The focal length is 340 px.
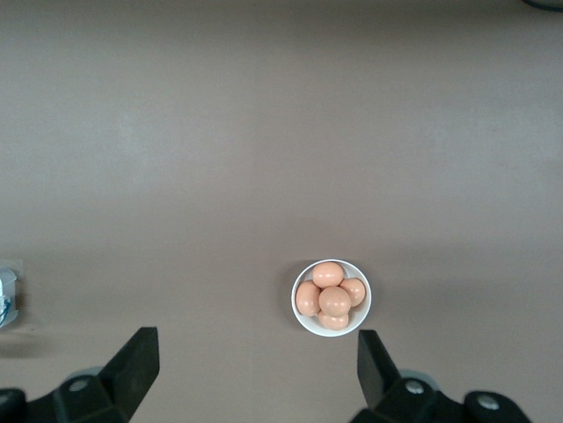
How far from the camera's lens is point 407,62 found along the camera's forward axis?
0.522 m

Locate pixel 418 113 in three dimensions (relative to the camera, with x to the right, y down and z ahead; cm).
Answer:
(21.0, -15.5, 52.9)

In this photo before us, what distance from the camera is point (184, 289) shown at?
0.555 m

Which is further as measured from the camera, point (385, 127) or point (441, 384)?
point (441, 384)

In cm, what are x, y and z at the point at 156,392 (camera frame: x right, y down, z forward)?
(-21.6, 30.4, 57.1)

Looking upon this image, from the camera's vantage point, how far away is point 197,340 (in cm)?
56.3

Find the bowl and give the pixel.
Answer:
[332,329]

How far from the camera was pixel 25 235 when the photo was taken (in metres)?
0.548

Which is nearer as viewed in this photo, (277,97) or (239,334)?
(277,97)

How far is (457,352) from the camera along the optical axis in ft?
1.845

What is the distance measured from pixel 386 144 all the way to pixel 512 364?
0.424 m

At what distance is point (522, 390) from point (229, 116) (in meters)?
0.663

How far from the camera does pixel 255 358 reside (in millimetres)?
565

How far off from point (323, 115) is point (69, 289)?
50.0 cm

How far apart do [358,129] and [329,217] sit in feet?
0.476

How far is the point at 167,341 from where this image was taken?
1.847 feet

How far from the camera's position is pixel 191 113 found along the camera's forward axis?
53.0cm
